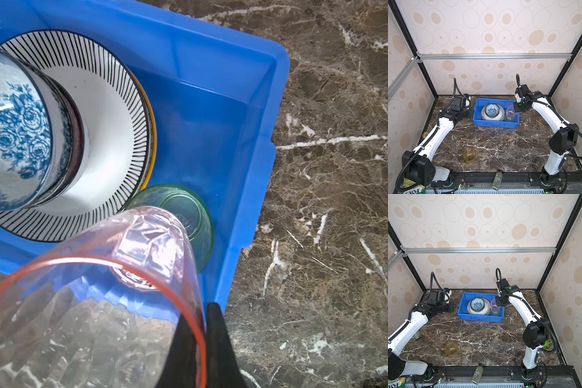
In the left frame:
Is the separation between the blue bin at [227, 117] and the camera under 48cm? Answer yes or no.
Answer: yes
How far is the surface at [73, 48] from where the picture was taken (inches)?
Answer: 9.0in
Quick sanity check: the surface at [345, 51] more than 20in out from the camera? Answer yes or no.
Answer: no
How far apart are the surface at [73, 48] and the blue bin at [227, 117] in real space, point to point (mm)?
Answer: 181mm
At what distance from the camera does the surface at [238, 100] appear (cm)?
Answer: 27.2cm
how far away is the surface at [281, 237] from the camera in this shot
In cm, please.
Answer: 28.2cm
